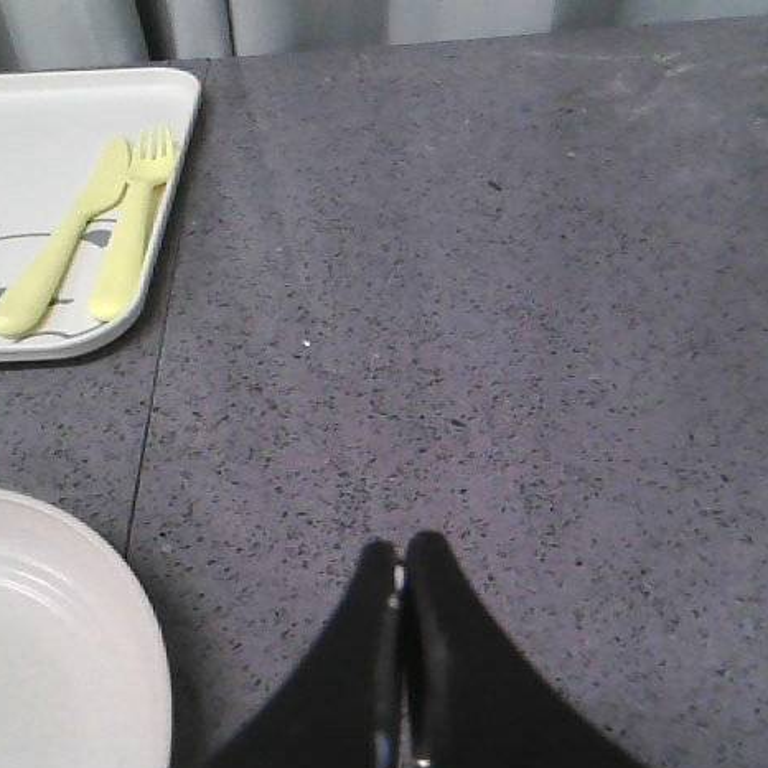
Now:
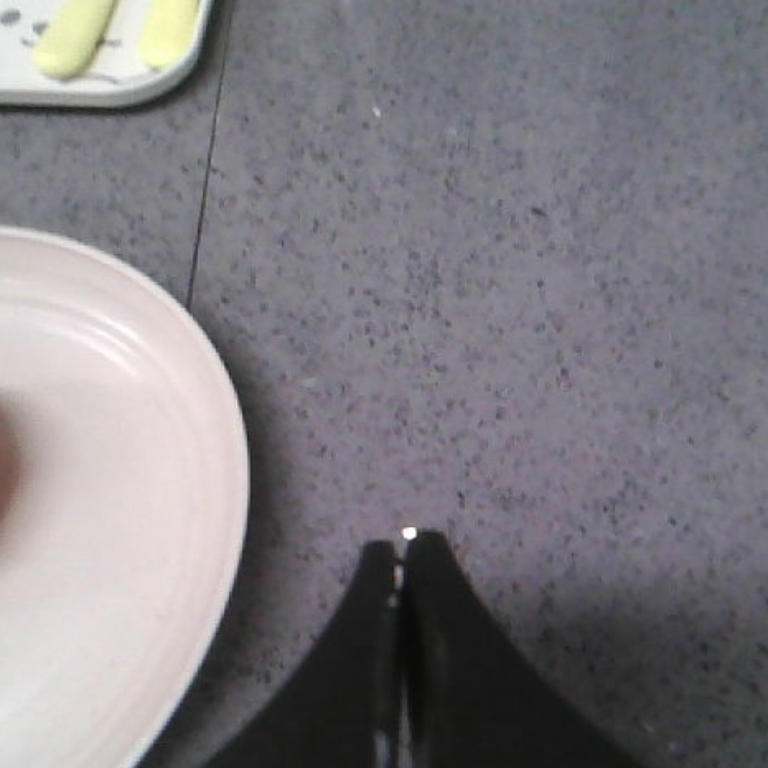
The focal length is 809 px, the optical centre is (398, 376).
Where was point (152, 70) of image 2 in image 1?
[100, 322]
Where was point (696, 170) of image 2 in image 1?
[598, 374]
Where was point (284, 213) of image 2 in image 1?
[220, 444]
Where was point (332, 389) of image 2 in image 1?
[266, 617]
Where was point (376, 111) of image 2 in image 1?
[306, 343]
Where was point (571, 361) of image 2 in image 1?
[496, 566]
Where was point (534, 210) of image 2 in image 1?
[453, 421]
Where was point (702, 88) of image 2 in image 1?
[597, 300]
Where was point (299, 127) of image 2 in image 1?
[235, 363]
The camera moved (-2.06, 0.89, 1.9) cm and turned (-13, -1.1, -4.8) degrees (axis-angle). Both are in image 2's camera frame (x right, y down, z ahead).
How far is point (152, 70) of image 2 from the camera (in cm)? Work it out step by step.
In image 1: (100, 322)
Lens distortion: small
Corrected for the turn = (100, 322) rotated by (13, 1.1, 4.8) degrees = (118, 107)
Disparity in y = 107 − 70 = 37 px
Pixels from centre = 107 − 376 = -269 px
Depth = (focal length × move down − pixels from centre × move ahead) / disparity = (809 × 0.89 − (-269) × 1.9) / 37 = (720.01 − (-511.1)) / 37 = 1231.11 / 37 = 33.3 cm
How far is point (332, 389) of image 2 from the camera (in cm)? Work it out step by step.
In image 1: (266, 617)
Lens distortion: small
Corrected for the turn = (266, 617) rotated by (13, 1.1, 4.8) degrees = (275, 416)
Disparity in x = 275 − 332 = -57 px
Pixels from centre = 275 − 398 = -123 px
Depth = (focal length × move right − pixels from centre × move ahead) / disparity = (809 × (-2.06) − (-123) × 1.9) / (-57) = (-1666.54 − (-233.7)) / (-57) = -1432.84 / (-57) = 25.1 cm
